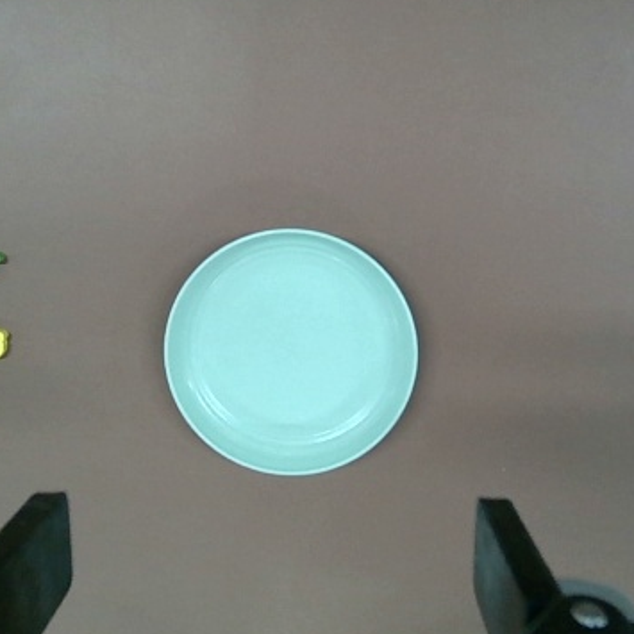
[INFO] the green plate @ (293, 350) span across: 200 mm.
[INFO] the green plate @ (293, 350) depth: 560 mm.
